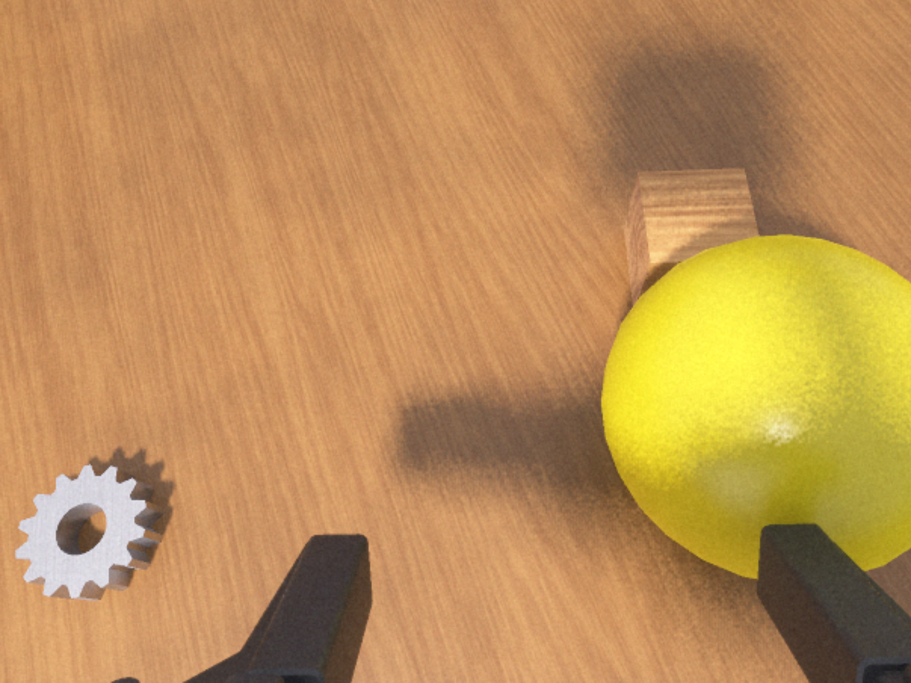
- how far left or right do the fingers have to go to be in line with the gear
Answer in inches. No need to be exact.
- left 5 in
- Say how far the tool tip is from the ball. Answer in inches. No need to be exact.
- 2 in
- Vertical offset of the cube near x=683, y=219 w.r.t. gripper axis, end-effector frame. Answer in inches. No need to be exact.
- up 2 in
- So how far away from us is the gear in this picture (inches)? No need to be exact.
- 7 in
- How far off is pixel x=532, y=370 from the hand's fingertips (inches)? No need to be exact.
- 3 in
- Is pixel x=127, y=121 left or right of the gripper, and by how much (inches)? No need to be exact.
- left 5 in
